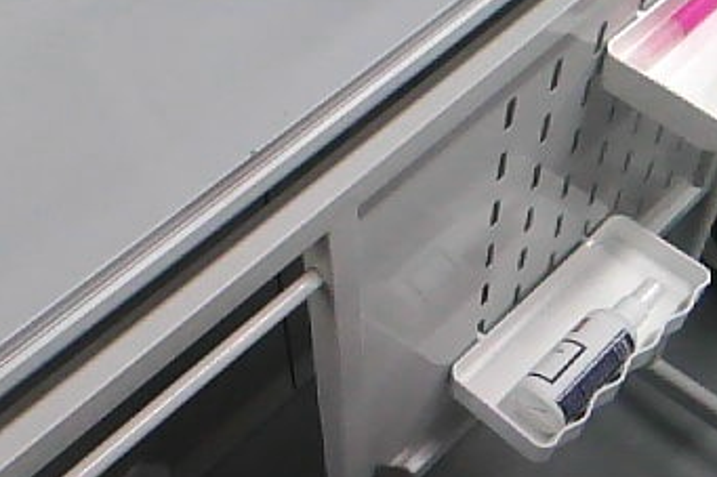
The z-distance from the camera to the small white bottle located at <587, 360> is 69.8 cm.
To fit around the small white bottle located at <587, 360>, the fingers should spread 4.1 cm.
